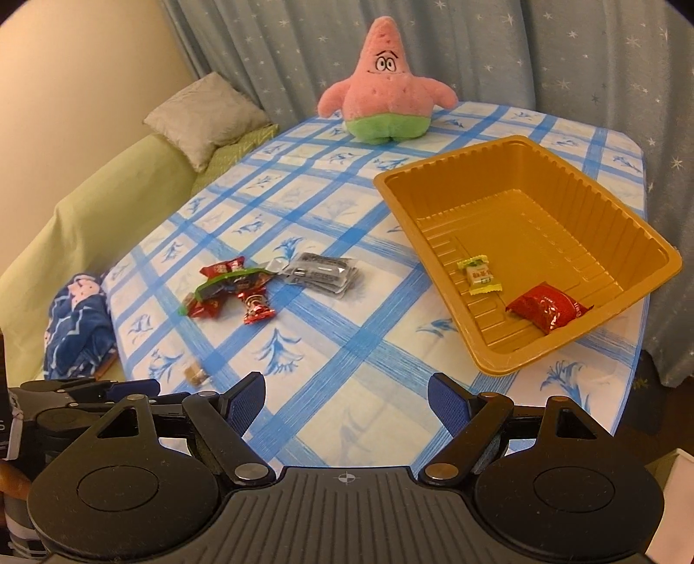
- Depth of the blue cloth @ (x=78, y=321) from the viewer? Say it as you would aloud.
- Seventy-eight centimetres.
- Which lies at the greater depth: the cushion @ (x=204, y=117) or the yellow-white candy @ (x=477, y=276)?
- The cushion.
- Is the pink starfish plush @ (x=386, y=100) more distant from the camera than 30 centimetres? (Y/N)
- Y.
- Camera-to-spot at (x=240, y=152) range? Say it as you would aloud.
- One hundred five centimetres.
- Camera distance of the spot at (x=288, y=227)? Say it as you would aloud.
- Forty-five centimetres.
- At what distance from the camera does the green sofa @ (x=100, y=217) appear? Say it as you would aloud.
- One hundred five centimetres.
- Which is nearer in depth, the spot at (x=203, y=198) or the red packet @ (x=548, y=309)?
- The red packet @ (x=548, y=309).
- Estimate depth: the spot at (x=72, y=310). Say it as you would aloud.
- Eighty-six centimetres.
